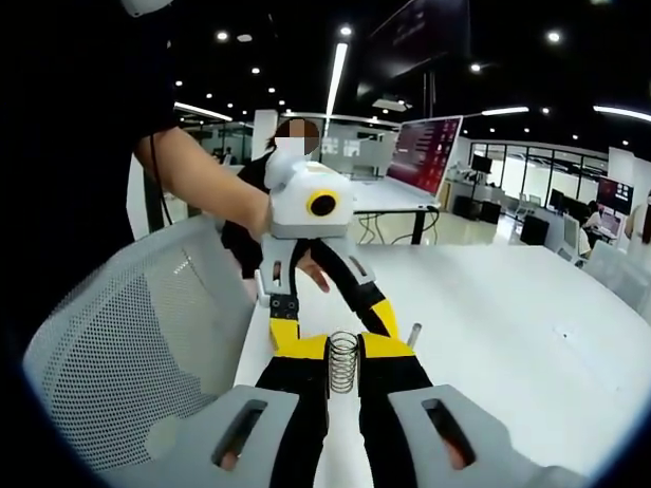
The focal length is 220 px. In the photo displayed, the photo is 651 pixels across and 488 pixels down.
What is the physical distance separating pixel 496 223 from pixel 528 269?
516.4cm

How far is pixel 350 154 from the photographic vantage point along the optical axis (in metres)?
5.220

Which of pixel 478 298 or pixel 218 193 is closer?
pixel 218 193

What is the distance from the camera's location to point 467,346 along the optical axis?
27.3 centimetres

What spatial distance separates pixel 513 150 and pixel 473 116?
1460mm

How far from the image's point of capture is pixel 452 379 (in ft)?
0.729

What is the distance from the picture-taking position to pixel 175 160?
0.821ft

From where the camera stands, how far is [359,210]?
0.488 m

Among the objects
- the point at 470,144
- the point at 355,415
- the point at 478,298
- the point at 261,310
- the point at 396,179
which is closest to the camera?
the point at 355,415

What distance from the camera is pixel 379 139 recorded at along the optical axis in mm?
5046

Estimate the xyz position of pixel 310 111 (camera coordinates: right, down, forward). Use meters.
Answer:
(-0.437, -3.452, 5.127)

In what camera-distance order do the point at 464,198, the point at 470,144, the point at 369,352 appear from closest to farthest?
the point at 369,352, the point at 464,198, the point at 470,144

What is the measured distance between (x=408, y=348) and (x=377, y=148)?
569.4cm

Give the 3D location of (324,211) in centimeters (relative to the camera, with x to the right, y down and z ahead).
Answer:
(-0.1, -2.8, 19.7)

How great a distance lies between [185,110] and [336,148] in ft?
14.389

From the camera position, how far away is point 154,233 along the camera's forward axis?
0.212 meters

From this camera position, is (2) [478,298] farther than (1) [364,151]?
No

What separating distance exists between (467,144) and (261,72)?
5.516 metres

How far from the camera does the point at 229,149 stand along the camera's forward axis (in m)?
5.128

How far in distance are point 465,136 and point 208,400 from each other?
6894mm

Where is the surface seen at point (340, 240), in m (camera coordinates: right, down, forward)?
(0.016, -0.004, 0.229)

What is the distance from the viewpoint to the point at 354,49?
239.6cm

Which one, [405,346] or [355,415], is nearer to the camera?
[405,346]
